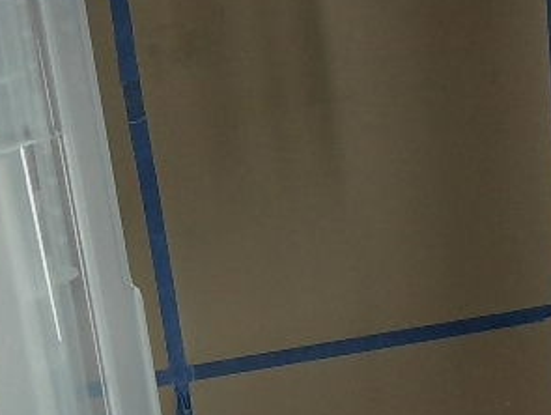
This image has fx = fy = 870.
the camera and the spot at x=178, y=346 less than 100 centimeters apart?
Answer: yes
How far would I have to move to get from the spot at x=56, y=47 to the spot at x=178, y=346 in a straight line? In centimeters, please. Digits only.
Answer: 29.4
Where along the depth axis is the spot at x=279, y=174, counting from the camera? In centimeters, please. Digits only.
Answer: 49.4
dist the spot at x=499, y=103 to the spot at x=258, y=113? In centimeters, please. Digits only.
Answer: 13.7
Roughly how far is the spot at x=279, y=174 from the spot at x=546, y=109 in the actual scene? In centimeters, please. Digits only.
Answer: 15.6
